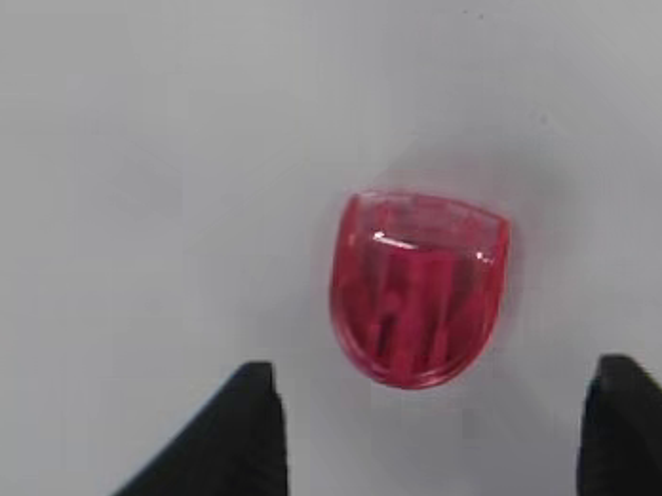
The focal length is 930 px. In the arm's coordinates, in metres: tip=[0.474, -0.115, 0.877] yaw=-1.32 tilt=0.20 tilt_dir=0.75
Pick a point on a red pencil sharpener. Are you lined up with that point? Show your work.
Red pencil sharpener: at (417, 289)
Going straight down, the gripper lands at: (454, 216)
Offset right in the image ~ -0.008 m
Offset up in the image ~ -0.015 m
Image right, in the arm's axes = (cos(yaw), sin(yaw)) = (cos(-1.32), sin(-1.32)) = (0.248, -0.969)
Image up, in the arm's axes = (-sin(yaw), cos(yaw)) = (0.969, 0.248)
Move = offset right * image right + offset up * image up = -0.008 * (0.248, -0.969) + (-0.015) * (0.969, 0.248) = (-0.017, 0.004) m
New position = tip + move = (0.474, -0.115) + (-0.017, 0.004) = (0.457, -0.111) m
Distance to move = sqrt((-0.017)**2 + 0.004**2) = 0.017 m
Lined up (within 0.02 m)? 0.017 < 0.02, so yes
